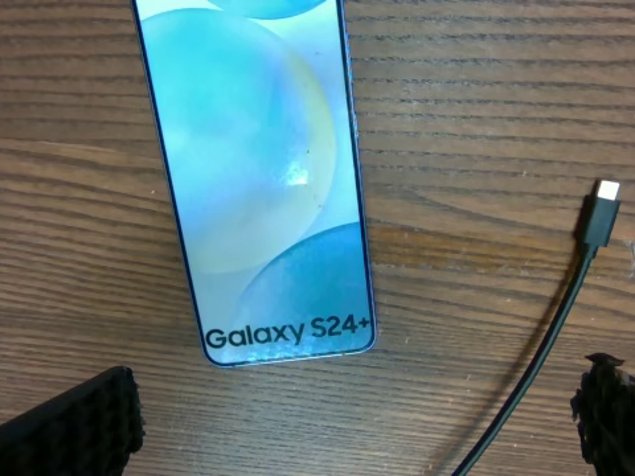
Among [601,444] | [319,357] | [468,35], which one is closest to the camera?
[601,444]

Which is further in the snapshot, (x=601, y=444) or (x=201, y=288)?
(x=201, y=288)

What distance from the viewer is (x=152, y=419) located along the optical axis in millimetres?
205

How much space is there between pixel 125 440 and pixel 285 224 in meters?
0.098

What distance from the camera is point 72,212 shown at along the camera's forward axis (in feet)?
0.601

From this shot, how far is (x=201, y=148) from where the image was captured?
0.549ft

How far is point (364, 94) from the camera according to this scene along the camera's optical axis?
168 millimetres

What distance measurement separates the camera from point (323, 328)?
0.182 m

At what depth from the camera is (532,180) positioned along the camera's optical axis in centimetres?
17.3

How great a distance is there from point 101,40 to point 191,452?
184 mm

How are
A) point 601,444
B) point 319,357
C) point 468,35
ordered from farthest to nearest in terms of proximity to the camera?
point 319,357, point 468,35, point 601,444

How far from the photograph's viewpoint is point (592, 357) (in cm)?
19.0

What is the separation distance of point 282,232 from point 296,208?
1.1 cm

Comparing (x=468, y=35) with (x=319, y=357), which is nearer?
(x=468, y=35)

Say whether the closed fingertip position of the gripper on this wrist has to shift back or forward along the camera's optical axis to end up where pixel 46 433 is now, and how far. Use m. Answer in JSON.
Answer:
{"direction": "back", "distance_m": 0.026}

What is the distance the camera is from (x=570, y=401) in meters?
0.196

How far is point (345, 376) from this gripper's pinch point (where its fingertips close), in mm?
106

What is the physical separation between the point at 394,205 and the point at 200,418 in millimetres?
133

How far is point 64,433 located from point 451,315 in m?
0.153

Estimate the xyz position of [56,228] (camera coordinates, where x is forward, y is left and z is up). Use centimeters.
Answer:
(18.5, 10.8, 0.4)

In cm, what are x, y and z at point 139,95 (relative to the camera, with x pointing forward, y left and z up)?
(17.2, 6.9, 5.5)

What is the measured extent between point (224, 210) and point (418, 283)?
8.7cm

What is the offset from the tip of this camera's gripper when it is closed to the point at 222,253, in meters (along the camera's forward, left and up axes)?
(0.082, 0.043, 0.028)

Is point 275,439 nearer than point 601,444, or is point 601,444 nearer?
point 601,444

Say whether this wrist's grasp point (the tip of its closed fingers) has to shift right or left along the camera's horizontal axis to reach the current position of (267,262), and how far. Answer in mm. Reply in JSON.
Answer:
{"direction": "left", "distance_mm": 25}

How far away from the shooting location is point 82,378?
0.659 ft

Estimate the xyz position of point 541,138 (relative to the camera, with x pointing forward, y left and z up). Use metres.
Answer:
(0.169, -0.092, 0.041)
